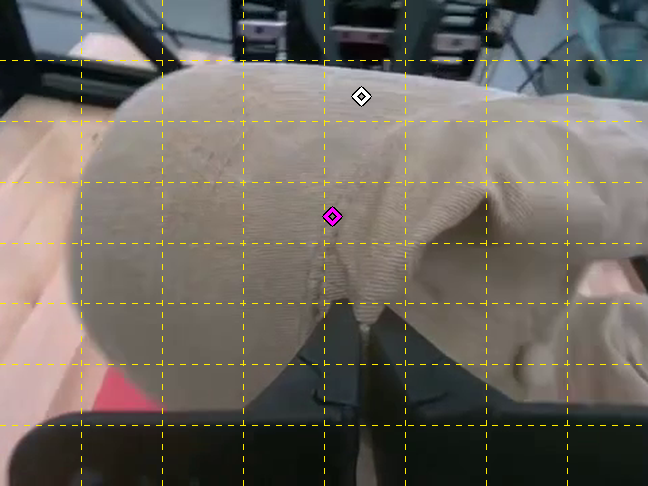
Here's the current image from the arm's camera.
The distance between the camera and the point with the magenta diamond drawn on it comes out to 0.110 m.
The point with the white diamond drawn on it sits 0.128 m from the camera.
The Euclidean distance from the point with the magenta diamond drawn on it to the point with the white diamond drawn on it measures 0.041 m.
